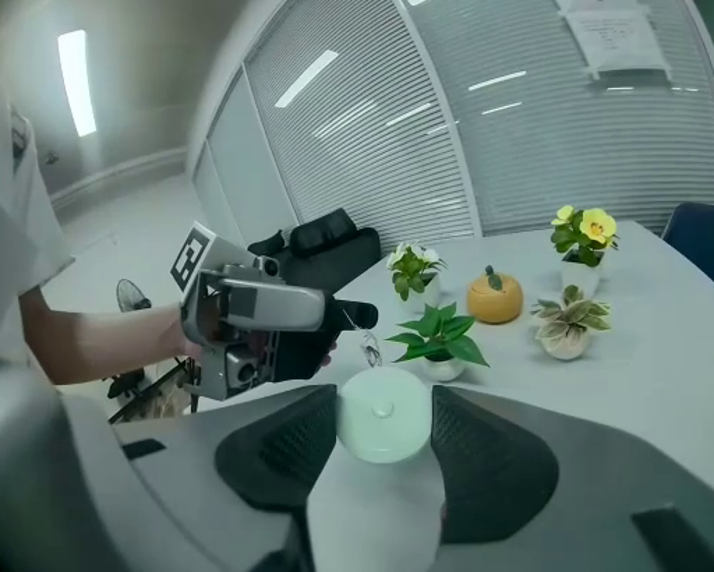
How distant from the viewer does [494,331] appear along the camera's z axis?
0.966 ft

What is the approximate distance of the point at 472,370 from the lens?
0.823 ft

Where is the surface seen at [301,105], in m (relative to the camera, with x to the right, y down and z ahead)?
(-0.334, -1.000, 0.957)

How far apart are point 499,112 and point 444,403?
2.957 ft

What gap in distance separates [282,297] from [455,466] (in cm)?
14.2

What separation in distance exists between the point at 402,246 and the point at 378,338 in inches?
7.59

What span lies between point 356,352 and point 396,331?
0.091 metres

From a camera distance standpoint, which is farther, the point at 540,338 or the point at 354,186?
the point at 354,186

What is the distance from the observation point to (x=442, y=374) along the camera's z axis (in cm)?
24.1

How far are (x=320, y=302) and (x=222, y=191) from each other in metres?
2.586

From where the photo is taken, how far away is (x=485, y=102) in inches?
20.16

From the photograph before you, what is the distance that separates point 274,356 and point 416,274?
28.1 centimetres

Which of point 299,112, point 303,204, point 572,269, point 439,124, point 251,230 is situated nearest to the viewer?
point 572,269

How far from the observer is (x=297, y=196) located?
4.324 feet

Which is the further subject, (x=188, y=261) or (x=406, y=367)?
(x=406, y=367)

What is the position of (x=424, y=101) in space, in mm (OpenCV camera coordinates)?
(240, -715, 626)

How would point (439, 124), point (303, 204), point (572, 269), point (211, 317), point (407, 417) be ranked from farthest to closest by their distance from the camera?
point (303, 204)
point (439, 124)
point (572, 269)
point (211, 317)
point (407, 417)

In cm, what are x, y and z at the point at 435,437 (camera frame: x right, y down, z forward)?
(3.6, 7.3, 8.4)

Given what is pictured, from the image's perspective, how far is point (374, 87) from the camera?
0.702m

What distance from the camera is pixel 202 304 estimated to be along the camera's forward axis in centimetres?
15.2

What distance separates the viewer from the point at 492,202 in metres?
0.678

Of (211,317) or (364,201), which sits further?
(364,201)

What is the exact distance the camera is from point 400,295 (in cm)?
40.2
